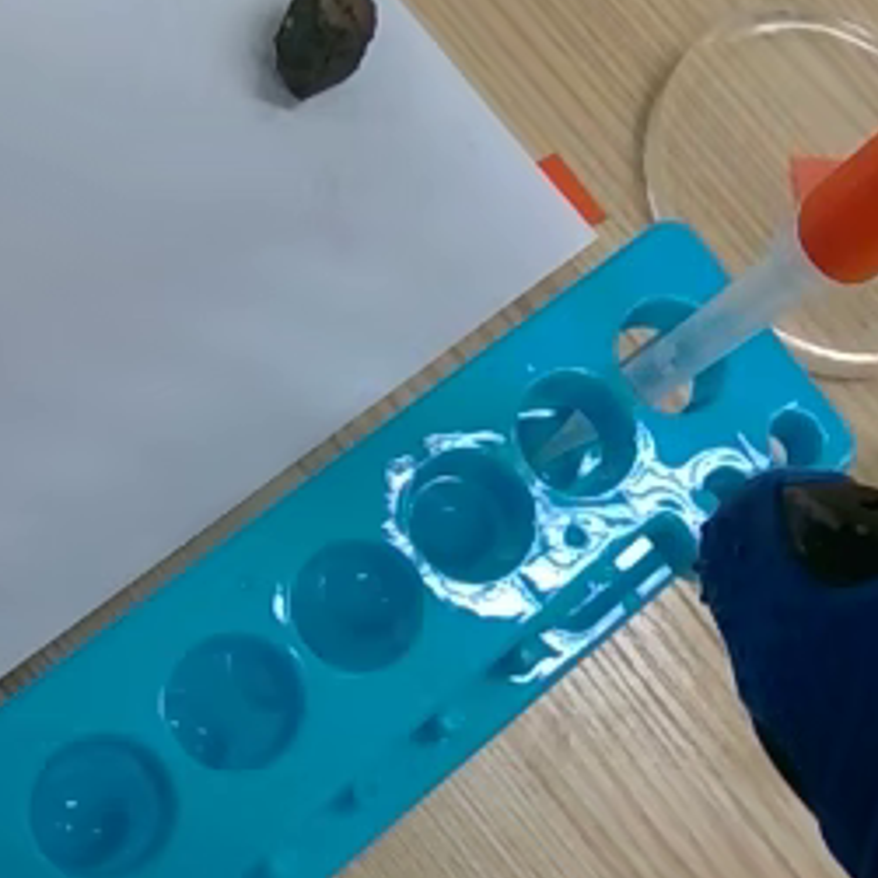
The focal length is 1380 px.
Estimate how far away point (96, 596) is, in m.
0.262
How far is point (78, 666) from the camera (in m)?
0.196
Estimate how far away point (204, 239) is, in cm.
28.6
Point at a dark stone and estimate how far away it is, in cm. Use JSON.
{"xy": [327, 33], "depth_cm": 28.4}
